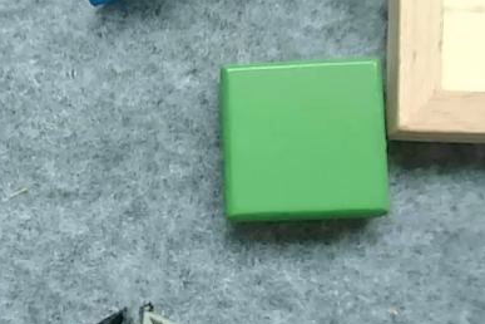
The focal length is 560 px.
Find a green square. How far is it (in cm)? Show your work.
Pixel: (303, 133)
Opposite edges: (225, 144), (384, 136)
Size in pixels = sqrt((384 - 225)**2 + (144 - 136)**2) = 159 px
Physical size ~ 3.4 cm
Distance = focal length * physical size / size in pixels = 560 * 3.4 / 159 = 12.0 cm
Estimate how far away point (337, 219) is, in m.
0.125
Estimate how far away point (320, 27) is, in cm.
13.5
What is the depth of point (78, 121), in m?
0.138
